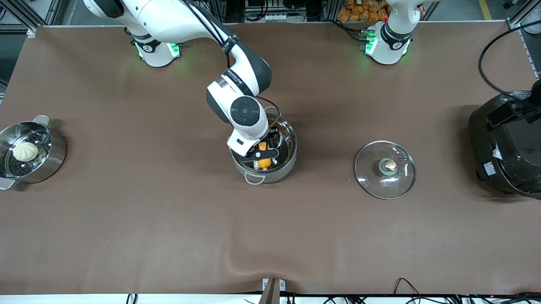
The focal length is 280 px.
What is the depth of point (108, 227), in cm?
103.8
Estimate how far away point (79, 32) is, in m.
1.353
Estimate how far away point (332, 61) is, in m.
1.270
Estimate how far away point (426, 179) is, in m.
1.073
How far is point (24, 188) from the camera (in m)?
1.100
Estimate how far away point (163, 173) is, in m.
1.110
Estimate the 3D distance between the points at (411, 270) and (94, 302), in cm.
110.3
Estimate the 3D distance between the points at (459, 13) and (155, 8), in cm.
270.5
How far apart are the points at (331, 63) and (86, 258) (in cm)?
125.0
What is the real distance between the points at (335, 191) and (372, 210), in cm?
15.0
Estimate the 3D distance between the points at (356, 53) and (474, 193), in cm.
75.6
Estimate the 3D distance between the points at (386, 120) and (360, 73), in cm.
25.0
